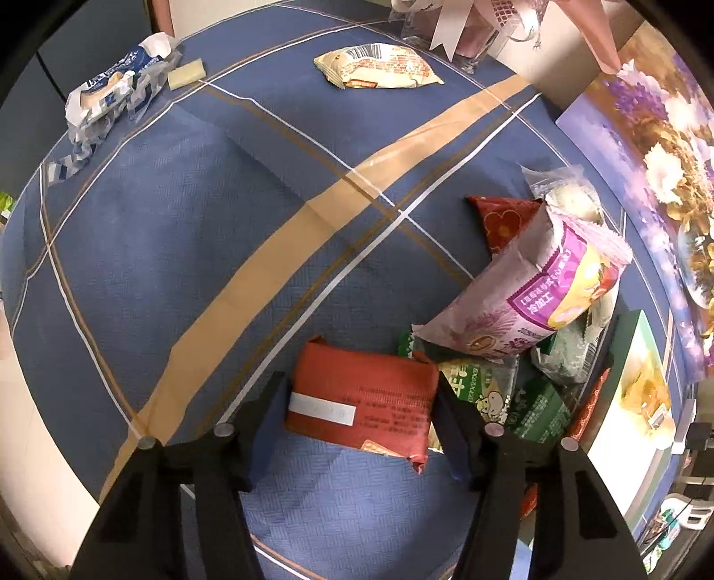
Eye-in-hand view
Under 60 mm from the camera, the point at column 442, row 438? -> no
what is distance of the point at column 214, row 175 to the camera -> 15.1 cm from the camera.
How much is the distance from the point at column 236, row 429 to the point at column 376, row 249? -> The distance is about 11.9 cm.
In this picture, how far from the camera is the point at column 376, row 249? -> That's 15.5 cm.
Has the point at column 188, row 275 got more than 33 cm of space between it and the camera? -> no
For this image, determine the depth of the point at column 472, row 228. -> I'd say 16.8 cm.
